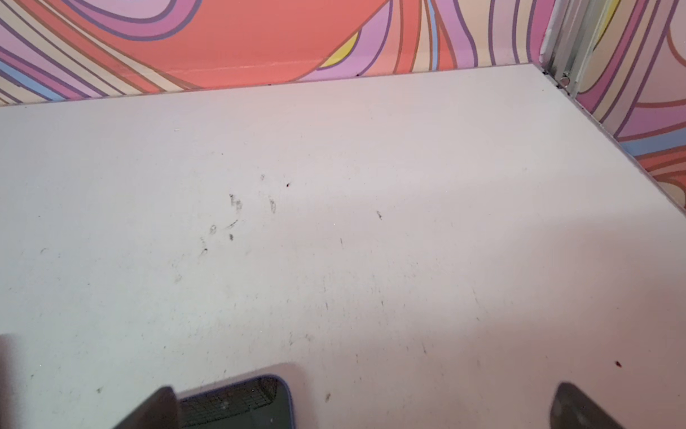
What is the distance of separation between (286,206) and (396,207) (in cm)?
7.7

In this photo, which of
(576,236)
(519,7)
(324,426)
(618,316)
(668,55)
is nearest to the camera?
(324,426)

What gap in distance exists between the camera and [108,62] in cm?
39.6

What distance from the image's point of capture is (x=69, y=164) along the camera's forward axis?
1.031ft

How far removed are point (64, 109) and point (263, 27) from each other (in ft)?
0.65

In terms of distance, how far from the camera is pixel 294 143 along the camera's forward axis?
1.050ft

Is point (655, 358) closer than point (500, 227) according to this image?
Yes

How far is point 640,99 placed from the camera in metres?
0.32

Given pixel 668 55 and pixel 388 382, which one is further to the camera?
pixel 668 55

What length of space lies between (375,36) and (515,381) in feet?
1.10

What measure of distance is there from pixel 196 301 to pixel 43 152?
8.44 inches

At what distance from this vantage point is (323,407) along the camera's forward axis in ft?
0.59

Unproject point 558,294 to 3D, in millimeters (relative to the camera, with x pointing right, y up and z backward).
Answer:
(124, -42, -212)

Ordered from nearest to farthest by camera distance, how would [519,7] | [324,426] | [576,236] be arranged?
[324,426], [576,236], [519,7]

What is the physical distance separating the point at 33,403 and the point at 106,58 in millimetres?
320

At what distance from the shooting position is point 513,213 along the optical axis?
0.837ft

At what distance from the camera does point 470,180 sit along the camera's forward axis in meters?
0.28

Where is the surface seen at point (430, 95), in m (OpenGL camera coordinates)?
(0.087, 0.110, -0.363)

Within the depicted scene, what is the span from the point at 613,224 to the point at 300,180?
0.729 feet

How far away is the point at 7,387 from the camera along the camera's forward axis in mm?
198

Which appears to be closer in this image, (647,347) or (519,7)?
(647,347)

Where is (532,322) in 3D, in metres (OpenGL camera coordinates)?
(0.103, -0.054, -0.202)

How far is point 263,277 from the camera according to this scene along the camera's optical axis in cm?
23.1
